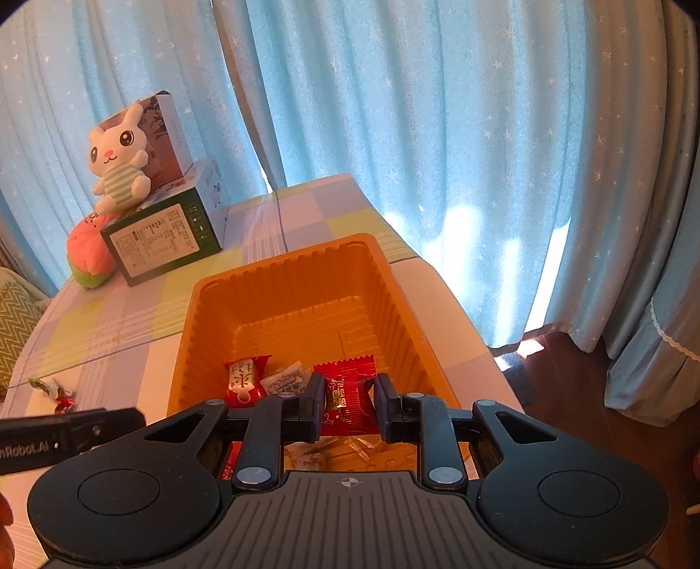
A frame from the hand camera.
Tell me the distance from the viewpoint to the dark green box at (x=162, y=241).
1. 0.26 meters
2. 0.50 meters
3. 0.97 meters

2.

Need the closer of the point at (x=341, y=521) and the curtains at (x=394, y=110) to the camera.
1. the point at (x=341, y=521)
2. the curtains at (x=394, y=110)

1.

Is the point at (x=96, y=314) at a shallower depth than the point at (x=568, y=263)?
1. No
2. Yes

2.

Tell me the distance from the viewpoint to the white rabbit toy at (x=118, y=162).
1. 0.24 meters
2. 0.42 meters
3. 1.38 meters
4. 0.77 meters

2.

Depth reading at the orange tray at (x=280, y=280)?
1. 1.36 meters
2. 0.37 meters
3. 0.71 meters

2.

